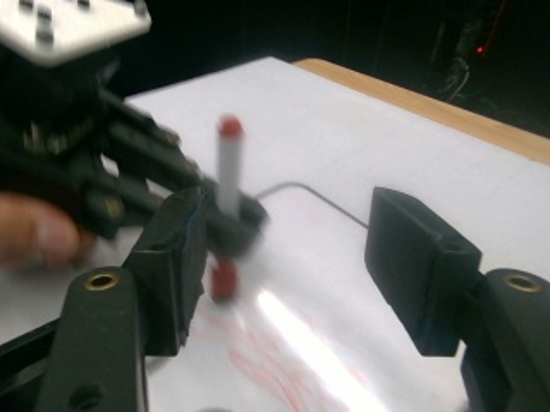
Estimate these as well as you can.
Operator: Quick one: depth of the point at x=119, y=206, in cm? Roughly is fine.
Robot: 17cm
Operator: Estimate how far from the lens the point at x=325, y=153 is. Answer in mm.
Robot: 375mm
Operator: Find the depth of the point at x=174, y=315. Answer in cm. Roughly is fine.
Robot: 7cm
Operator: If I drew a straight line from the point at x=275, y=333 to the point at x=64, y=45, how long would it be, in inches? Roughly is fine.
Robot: 7in
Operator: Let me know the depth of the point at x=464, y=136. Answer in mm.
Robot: 411mm
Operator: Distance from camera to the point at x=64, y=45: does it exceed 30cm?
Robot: no
